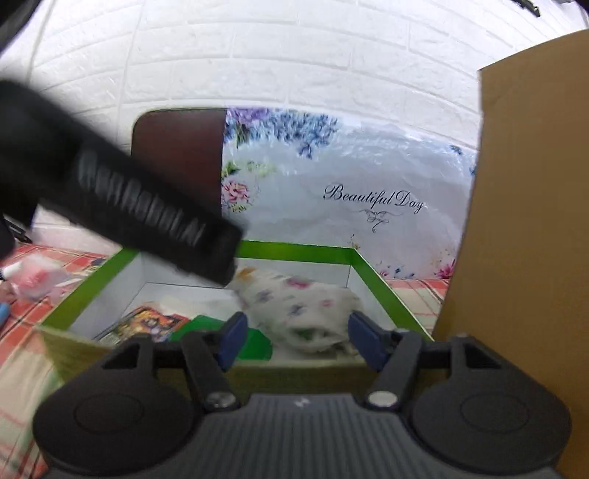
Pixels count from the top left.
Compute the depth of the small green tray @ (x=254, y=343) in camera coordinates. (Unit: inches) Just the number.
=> 8.6
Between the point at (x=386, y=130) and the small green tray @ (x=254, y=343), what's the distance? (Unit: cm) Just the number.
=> 35.8
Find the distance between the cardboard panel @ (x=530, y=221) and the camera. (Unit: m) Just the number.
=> 0.119
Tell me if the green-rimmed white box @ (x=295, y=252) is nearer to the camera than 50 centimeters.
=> yes
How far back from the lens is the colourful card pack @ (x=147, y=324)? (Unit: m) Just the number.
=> 0.217
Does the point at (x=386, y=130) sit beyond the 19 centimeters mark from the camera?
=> yes
